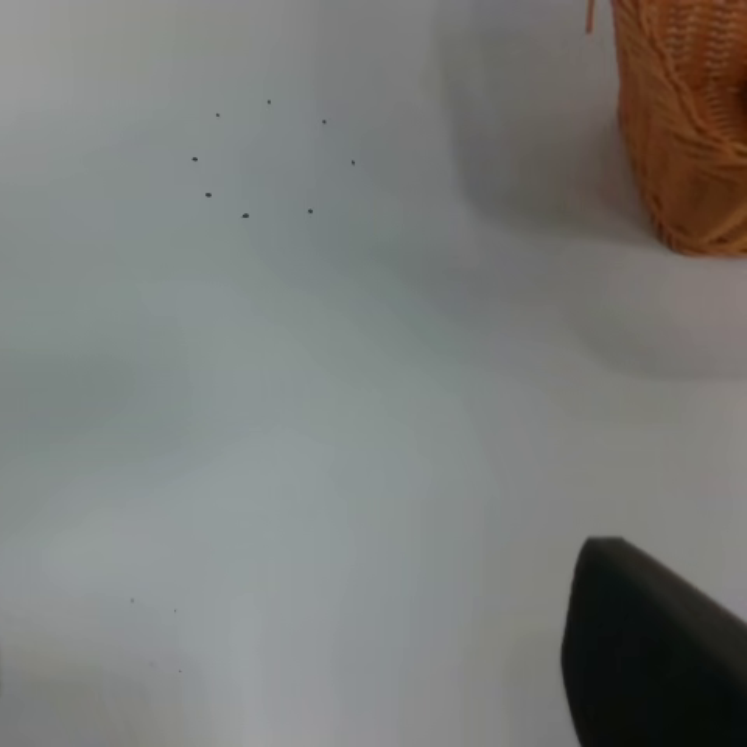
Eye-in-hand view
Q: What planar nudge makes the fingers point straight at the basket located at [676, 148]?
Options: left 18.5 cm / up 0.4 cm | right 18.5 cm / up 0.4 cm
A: right 18.5 cm / up 0.4 cm
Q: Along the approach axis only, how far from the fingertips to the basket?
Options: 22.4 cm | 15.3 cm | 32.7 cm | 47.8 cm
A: 32.7 cm
